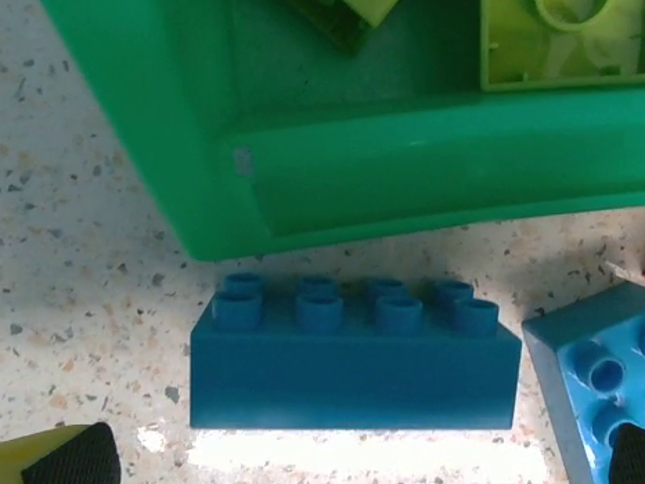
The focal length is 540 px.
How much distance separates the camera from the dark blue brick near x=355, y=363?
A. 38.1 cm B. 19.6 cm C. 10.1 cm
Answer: C
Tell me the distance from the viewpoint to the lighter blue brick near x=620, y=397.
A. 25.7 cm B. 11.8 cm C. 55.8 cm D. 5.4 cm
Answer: B
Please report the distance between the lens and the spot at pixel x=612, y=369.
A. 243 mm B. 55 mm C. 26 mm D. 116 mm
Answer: D
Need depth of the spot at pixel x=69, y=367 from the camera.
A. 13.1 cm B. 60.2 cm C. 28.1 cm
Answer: A
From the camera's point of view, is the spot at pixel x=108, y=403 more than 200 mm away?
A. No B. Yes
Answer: A
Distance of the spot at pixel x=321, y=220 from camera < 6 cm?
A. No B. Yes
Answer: A
